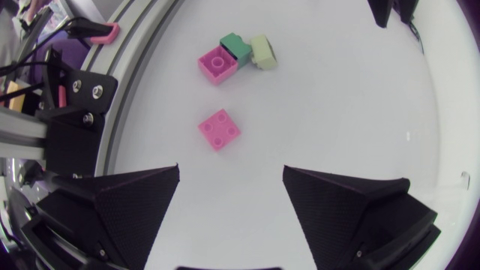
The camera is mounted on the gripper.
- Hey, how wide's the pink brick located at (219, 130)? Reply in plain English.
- I'd say 2.9cm.
